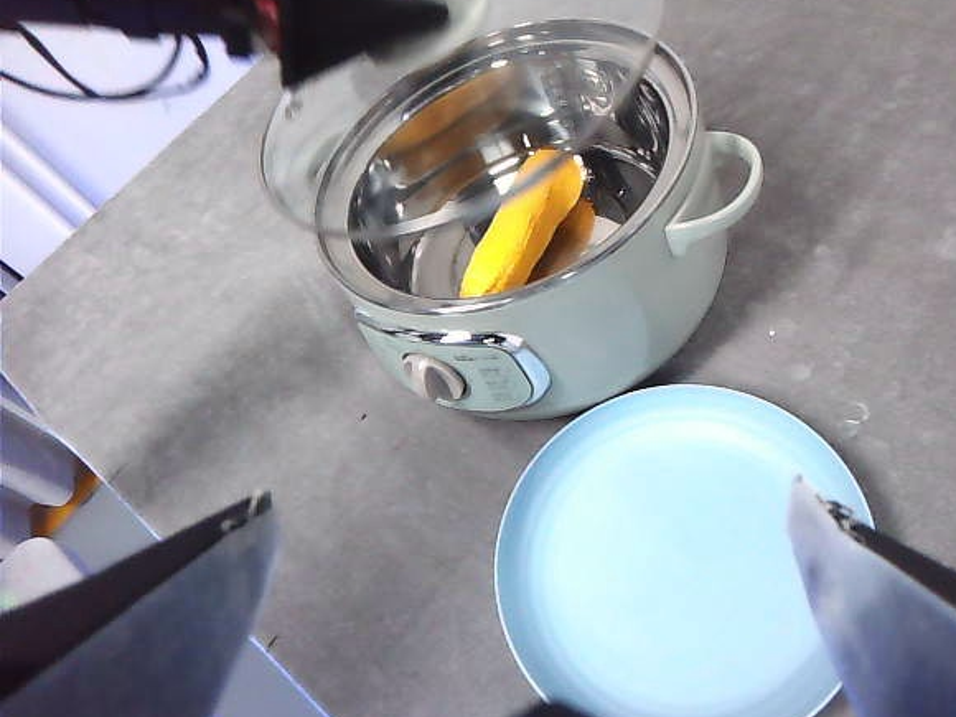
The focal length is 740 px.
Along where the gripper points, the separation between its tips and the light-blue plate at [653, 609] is 20.6 cm.
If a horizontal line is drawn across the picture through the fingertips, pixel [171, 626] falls below it.
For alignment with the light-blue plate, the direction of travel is right.
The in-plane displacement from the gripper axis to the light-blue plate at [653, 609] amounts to 6.0 cm to the right and 18.9 cm down.
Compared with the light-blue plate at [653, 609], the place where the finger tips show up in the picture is higher.
